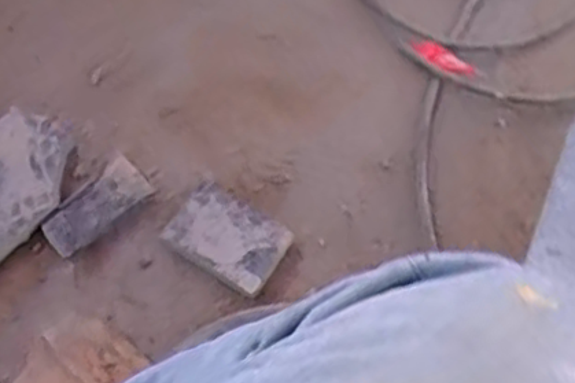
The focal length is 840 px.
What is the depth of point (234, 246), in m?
0.843
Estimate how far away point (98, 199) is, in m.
0.865
